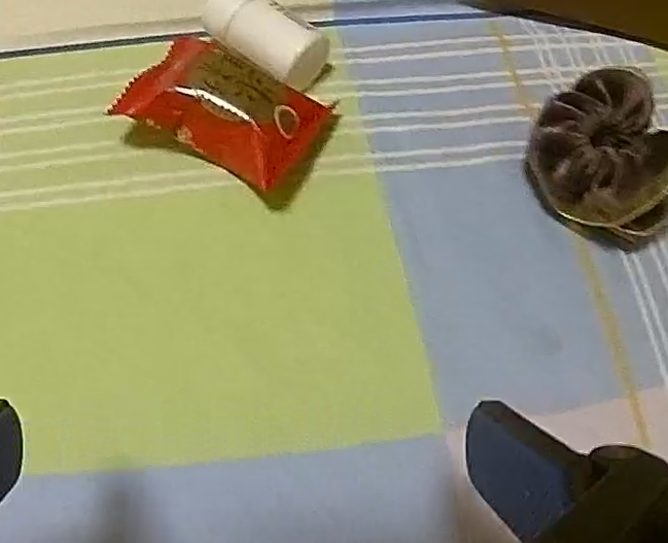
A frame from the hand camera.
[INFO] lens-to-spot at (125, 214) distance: 10.3 inches
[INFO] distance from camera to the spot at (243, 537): 8.7 inches
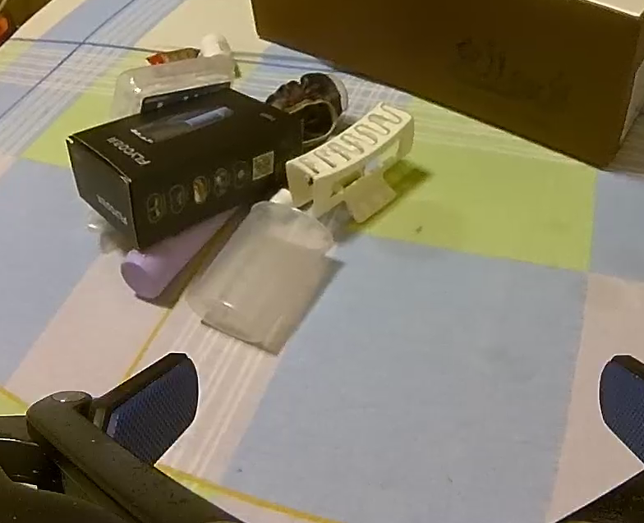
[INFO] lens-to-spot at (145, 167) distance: 12.5 inches
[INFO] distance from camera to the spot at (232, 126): 14.3 inches
